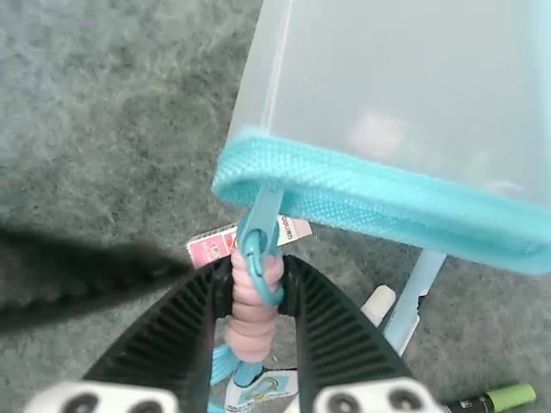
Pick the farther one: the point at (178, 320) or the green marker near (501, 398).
the green marker near (501, 398)
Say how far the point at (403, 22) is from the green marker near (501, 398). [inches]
8.3 inches
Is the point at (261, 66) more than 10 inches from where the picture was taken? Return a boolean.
false
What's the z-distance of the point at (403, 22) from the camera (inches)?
8.1 inches
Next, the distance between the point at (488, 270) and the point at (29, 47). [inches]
10.3 inches
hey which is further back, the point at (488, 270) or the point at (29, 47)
the point at (488, 270)
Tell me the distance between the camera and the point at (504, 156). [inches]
8.4 inches
